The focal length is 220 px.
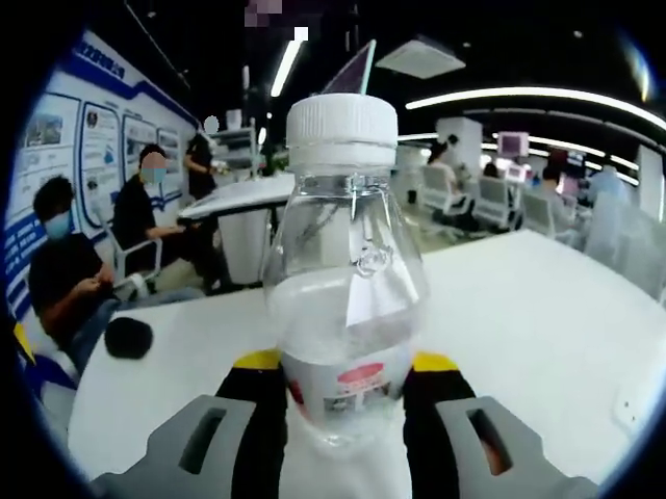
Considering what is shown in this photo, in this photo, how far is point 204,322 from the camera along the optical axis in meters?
0.244

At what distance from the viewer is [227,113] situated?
10.486ft

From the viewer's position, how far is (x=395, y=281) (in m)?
0.062

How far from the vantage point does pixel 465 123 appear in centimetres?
362.7

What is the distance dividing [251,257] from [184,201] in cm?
286.3

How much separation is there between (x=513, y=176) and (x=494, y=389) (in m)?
3.267

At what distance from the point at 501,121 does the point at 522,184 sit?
9.473 feet

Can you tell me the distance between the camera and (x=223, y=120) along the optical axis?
3262 millimetres

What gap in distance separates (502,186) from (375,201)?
8.369ft

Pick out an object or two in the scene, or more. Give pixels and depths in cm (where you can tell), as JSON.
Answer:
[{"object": "bottle", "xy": [343, 301], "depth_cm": 5.9}, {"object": "mouse", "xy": [128, 338]}]

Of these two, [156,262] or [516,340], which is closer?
[516,340]

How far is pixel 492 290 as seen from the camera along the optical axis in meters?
0.297

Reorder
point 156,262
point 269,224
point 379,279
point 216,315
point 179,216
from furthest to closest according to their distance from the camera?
point 269,224
point 156,262
point 216,315
point 179,216
point 379,279

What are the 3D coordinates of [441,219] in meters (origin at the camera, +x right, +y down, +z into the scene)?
(1.319, -0.454, 2.743)

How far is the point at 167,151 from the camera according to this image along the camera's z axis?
95.59 inches

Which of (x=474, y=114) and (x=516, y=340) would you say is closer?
(x=516, y=340)

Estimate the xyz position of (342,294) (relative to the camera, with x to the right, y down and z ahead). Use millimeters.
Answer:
(0, 11, 59)

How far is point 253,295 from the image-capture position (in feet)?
1.012
